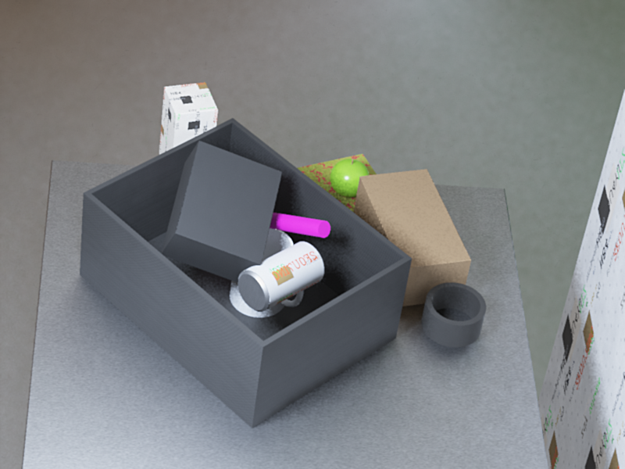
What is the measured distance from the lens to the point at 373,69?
4808 mm

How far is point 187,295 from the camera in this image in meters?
2.874

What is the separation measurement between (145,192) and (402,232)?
40.5 centimetres

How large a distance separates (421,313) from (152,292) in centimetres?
44.1

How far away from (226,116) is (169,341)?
1.704 meters

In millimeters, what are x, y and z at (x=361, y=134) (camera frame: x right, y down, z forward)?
(113, -233, 4625)

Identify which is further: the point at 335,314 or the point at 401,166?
the point at 401,166

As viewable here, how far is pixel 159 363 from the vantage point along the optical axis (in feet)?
9.742

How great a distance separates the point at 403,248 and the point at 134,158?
1.500 m

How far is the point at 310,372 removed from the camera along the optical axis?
2.926 m

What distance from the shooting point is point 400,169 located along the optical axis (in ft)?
14.921

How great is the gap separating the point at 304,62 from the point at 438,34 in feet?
1.217

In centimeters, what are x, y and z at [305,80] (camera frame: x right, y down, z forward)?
(-1.6, -36.8, 475.0)

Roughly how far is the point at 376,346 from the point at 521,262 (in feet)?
4.533

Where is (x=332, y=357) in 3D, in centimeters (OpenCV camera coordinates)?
(3.0, 18.2, 294.9)

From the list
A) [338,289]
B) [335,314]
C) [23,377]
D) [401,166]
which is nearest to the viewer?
[335,314]

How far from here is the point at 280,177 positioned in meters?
2.995

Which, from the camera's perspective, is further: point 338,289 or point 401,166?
point 401,166

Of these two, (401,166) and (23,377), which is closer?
(23,377)

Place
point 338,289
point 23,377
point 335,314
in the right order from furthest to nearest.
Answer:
1. point 23,377
2. point 338,289
3. point 335,314

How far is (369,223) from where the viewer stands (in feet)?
10.441

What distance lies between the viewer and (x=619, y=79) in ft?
16.047

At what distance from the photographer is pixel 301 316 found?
3070mm
